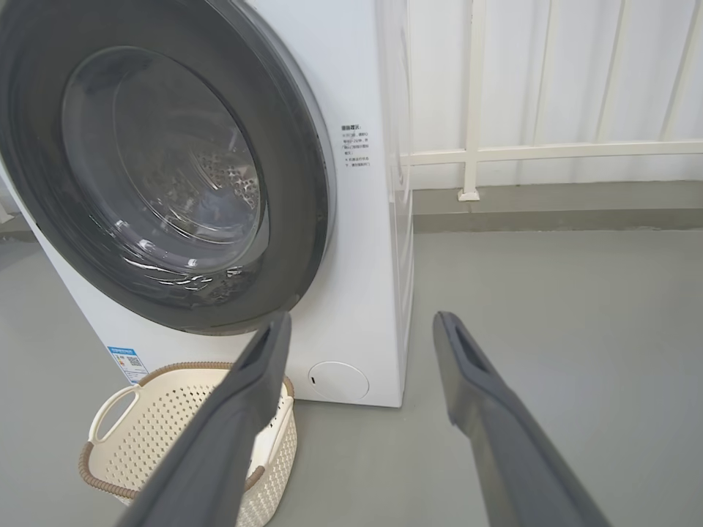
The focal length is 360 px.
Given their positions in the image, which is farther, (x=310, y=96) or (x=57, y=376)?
(x=57, y=376)

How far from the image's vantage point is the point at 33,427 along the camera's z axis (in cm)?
68.2

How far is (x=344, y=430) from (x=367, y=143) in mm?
460

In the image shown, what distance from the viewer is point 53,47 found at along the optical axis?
1.214 feet

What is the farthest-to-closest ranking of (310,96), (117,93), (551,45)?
(551,45) > (117,93) > (310,96)

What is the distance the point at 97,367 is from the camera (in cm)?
81.2

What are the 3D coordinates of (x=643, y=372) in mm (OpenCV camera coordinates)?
(510, 191, 620)

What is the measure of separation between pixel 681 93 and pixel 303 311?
120.0cm

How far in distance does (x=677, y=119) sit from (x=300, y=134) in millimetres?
1237

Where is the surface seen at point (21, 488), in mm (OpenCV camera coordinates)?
(-554, 379, 571)

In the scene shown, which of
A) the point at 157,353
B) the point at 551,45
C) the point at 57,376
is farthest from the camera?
the point at 551,45

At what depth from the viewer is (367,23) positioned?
32.1 centimetres

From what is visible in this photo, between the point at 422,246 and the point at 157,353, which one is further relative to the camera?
the point at 422,246

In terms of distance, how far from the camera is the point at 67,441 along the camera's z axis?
64.4 cm

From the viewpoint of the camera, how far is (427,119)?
1099 mm

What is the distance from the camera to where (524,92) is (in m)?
1.04

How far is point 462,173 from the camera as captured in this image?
1.19 m

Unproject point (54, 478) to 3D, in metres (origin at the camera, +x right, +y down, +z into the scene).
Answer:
(-0.503, 0.364, 0.583)

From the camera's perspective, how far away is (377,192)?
40.4cm

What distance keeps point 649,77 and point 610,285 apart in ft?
2.05

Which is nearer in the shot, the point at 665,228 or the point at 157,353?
the point at 157,353

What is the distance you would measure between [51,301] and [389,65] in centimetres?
127.3

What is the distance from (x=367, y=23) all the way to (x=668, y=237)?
1.09 metres
